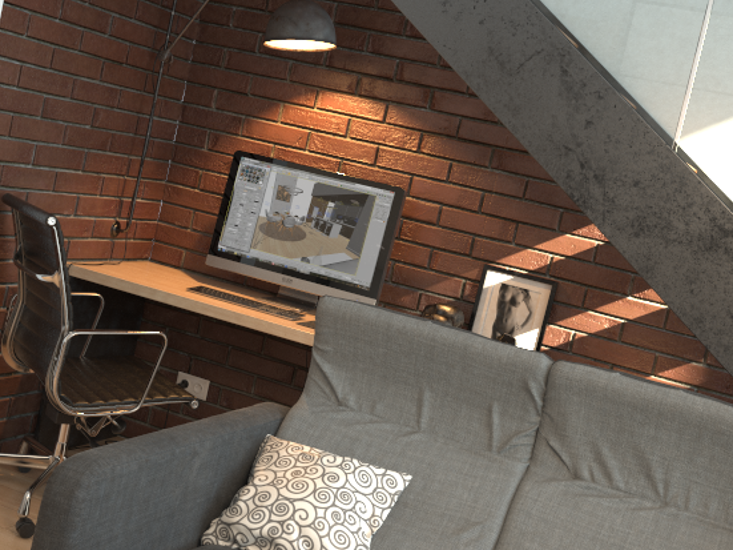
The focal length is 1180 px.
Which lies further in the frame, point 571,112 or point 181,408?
point 181,408

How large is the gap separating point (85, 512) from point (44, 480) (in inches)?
59.7

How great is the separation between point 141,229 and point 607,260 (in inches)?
72.9

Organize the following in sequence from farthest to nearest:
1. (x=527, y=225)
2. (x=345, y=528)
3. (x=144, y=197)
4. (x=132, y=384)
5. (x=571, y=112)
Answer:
(x=144, y=197) > (x=527, y=225) > (x=132, y=384) > (x=571, y=112) > (x=345, y=528)

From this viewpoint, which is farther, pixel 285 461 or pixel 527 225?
pixel 527 225

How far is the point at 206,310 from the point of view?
4.10 m

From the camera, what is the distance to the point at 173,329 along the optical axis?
4844mm

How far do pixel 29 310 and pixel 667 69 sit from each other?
86.3 inches

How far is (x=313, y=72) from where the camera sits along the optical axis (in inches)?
181

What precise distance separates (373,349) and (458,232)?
4.57 ft

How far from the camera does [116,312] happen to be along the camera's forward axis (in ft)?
15.4

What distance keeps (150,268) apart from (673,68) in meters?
2.39

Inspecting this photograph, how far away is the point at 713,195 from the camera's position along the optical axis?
293 centimetres

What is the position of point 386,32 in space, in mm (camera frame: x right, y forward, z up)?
(75, 4503, 925)

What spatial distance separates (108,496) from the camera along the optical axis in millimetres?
2378

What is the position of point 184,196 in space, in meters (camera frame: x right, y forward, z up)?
(-0.75, 4.81, 0.32)

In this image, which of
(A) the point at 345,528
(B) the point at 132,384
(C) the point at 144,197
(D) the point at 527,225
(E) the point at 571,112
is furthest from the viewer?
(C) the point at 144,197

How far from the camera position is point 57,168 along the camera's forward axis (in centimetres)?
415

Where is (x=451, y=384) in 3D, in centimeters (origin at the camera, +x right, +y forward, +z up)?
(22, 305, -28)

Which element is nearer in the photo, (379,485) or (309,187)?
(379,485)

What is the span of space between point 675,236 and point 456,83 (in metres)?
1.62

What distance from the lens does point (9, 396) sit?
13.8ft

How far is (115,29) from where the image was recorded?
4251 millimetres
